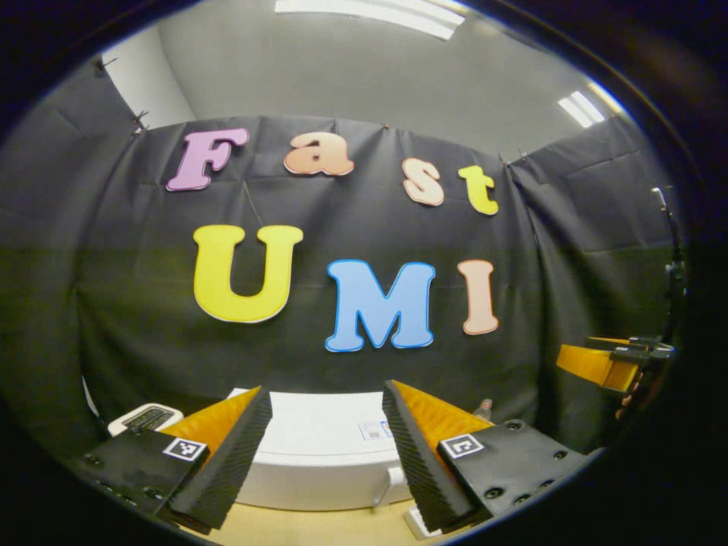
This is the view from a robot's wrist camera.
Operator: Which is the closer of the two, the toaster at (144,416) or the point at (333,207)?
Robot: I'd say the toaster at (144,416).
